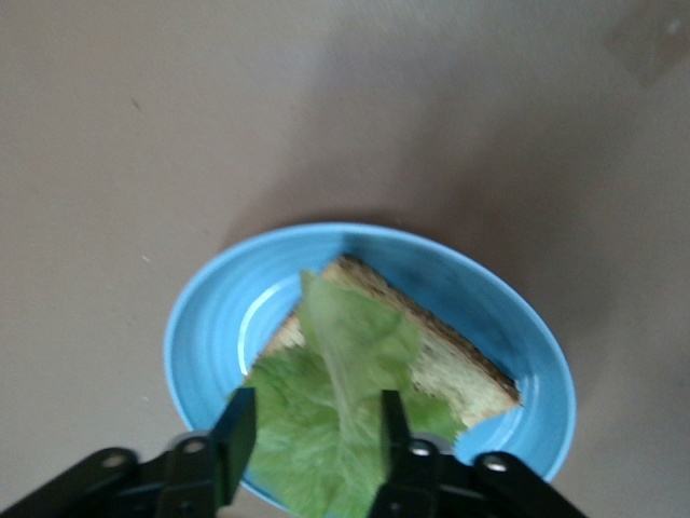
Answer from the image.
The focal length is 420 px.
How far is the fingertip position from the toast slice near (453, 367)? Give it in m. -> 0.067
